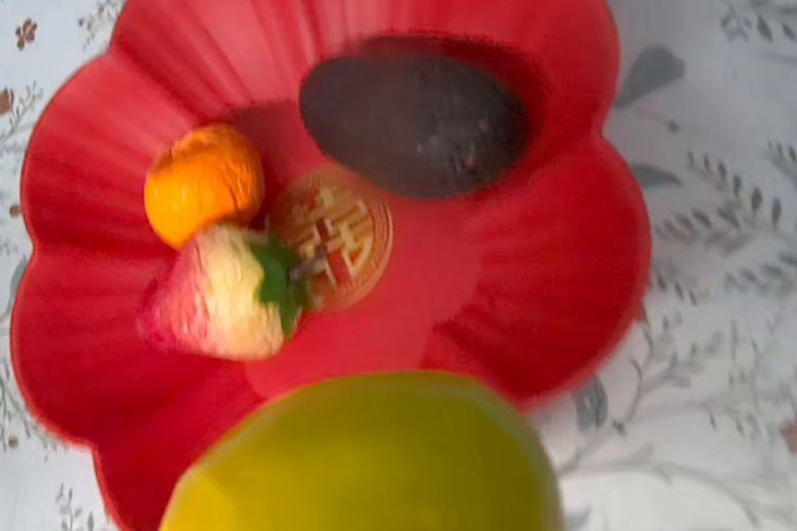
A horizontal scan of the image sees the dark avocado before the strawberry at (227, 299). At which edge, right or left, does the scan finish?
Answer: Left
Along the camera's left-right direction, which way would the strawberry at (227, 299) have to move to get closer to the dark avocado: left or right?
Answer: Right
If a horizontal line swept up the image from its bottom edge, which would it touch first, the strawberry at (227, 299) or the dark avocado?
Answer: The strawberry
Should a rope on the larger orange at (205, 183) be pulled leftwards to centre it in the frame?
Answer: No
